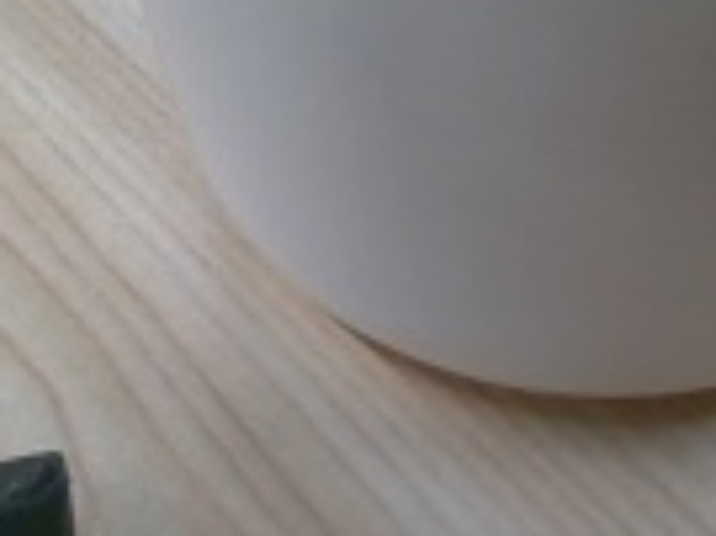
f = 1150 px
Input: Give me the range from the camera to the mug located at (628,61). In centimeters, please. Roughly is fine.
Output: ~7 cm
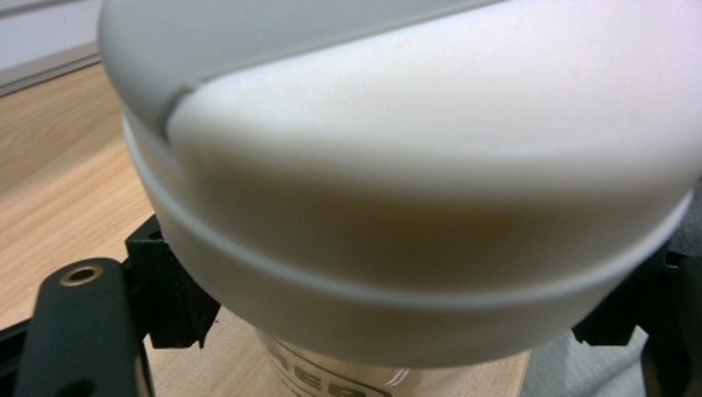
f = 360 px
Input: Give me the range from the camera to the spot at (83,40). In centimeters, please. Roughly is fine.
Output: ~25 cm
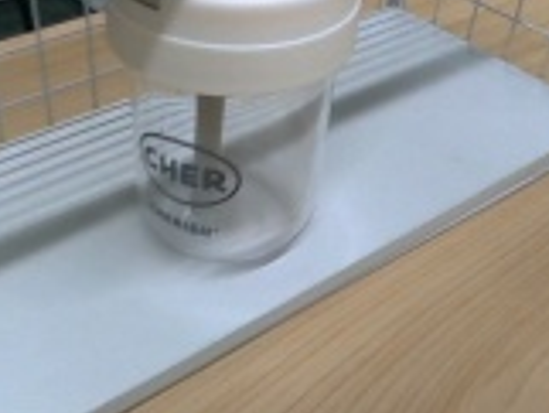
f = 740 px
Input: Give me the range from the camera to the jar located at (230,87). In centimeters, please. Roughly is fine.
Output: ~22 cm
